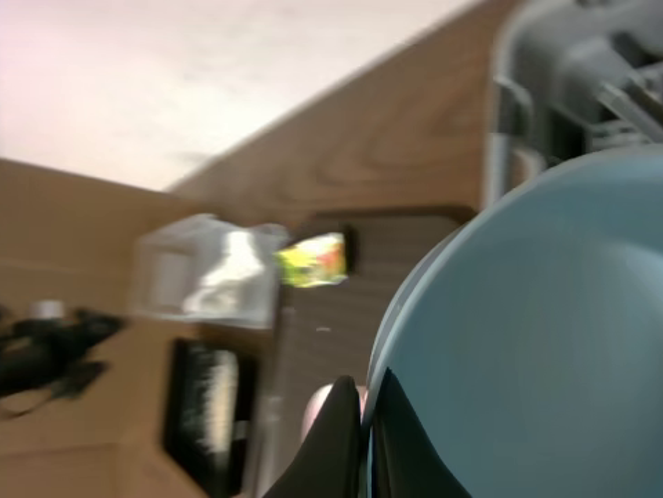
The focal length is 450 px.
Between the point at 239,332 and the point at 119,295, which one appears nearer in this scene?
the point at 239,332

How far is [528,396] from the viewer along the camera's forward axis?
0.133 metres

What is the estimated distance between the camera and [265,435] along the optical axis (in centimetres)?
55.6

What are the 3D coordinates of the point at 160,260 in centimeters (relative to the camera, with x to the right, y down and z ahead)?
(-29.5, 2.0, 79.5)

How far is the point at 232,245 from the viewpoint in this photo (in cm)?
61.9

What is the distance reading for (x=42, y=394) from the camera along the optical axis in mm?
621

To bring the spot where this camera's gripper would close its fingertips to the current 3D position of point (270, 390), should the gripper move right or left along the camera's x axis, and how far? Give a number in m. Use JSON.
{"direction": "left", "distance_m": 0.081}

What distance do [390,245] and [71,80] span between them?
0.493 m

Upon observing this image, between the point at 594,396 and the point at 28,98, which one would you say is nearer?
the point at 594,396

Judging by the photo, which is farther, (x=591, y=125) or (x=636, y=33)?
(x=591, y=125)

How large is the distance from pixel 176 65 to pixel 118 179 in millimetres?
612

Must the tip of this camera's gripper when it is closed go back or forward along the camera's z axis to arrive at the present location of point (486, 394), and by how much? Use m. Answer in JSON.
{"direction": "forward", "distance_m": 0.035}

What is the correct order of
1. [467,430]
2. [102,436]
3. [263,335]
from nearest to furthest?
1. [467,430]
2. [263,335]
3. [102,436]

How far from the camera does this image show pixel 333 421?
0.244 ft

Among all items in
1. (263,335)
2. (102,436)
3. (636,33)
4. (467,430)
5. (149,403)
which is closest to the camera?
(467,430)

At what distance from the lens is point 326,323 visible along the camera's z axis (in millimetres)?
489

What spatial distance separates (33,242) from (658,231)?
45.21 inches

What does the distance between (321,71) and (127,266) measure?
796 mm

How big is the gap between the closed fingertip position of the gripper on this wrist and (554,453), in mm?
80

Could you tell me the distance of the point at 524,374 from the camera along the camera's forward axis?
13.2cm

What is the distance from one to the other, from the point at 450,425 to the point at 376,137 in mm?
382

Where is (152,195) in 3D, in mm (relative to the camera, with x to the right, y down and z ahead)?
(-447, -134, 1147)

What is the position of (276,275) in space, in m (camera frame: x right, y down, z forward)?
(-0.069, 0.034, 0.581)

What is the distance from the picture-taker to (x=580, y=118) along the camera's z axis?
26.4 cm

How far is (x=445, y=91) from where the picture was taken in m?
0.395

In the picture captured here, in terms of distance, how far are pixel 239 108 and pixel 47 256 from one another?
65.6cm

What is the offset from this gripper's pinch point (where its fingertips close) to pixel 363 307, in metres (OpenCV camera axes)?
(0.027, 0.023, 0.348)
